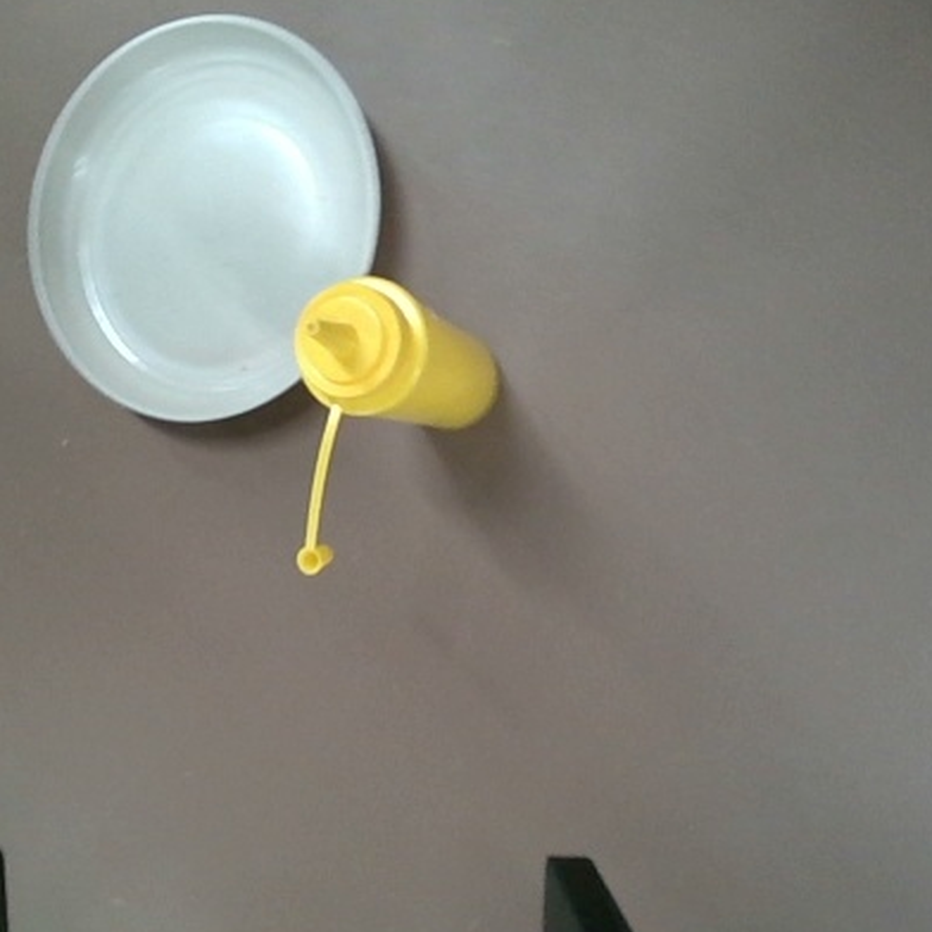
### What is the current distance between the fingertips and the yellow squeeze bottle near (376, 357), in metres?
The gap is 0.184 m.

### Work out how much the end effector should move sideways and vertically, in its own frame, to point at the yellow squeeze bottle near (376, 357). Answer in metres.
You'd move 0.023 m to the right and 0.103 m up.

